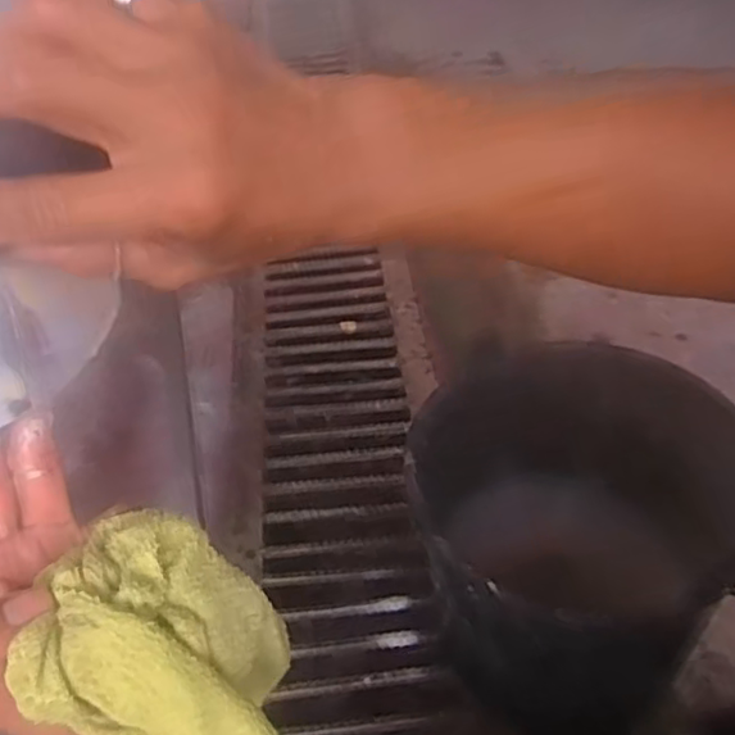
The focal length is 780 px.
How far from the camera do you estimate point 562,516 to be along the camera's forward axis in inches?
35.39

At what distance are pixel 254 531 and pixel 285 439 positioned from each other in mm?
161

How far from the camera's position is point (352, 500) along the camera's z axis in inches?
42.11

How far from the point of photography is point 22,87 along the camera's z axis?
0.219 metres

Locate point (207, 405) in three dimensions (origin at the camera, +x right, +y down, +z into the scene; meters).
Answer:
(-0.240, 0.057, 1.149)

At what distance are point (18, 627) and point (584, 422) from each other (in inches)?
26.62

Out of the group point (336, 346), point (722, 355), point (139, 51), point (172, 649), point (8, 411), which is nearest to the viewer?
point (139, 51)

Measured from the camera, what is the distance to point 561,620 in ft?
2.037

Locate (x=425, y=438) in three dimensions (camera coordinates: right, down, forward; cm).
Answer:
(5.5, 7.0, 77.6)

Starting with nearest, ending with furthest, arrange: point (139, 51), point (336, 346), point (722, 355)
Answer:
point (139, 51) → point (722, 355) → point (336, 346)

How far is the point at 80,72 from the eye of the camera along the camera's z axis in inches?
8.89

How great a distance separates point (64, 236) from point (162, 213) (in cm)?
3.2

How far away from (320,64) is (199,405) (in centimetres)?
118.8

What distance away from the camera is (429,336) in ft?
4.326

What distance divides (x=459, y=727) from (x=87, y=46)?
0.787 metres

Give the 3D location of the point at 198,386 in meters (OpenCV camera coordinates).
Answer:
(-0.267, 0.030, 1.212)

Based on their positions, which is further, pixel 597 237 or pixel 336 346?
pixel 336 346

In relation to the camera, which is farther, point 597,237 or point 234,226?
point 597,237

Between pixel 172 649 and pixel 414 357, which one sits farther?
pixel 414 357

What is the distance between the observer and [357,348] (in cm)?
130.3

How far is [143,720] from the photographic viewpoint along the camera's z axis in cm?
27.2

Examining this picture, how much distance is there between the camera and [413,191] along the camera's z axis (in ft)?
0.982

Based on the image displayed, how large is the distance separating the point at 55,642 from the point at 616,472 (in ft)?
2.306
